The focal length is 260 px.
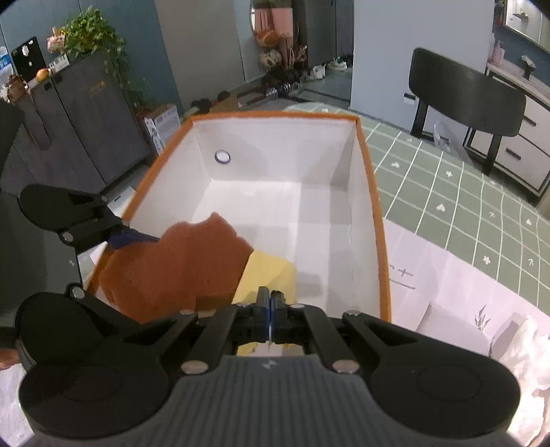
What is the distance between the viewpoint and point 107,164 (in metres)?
1.410

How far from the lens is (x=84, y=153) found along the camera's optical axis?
4.016 feet

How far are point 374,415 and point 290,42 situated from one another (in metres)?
2.888

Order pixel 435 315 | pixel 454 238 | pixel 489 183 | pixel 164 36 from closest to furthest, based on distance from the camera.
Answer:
1. pixel 435 315
2. pixel 454 238
3. pixel 489 183
4. pixel 164 36

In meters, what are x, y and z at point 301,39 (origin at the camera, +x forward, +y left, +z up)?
(2.193, -0.312, 2.072)

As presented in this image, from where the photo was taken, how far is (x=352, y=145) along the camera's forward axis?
0.958 ft

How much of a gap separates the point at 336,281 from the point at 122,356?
9.56 inches

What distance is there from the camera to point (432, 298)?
0.246 meters

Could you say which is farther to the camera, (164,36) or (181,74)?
(181,74)

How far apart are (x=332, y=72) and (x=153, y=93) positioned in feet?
6.799

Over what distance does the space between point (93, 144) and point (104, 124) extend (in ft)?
0.461

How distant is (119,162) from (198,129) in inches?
60.46

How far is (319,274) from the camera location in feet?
0.914

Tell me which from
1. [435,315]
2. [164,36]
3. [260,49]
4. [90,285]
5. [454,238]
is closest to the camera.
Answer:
[90,285]

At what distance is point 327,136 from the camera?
0.290m

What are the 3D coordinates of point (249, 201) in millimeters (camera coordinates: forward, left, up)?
(356, 33, 42)

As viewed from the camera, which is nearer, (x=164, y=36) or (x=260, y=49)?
(x=164, y=36)

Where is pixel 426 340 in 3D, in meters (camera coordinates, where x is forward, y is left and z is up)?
(0.063, -0.047, -0.033)

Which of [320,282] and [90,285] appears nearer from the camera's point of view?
[90,285]

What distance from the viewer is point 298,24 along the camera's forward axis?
2057 mm

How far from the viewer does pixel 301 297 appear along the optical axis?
26.5 cm

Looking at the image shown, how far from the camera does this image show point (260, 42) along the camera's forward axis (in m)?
2.040

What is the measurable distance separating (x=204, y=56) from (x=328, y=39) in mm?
1599
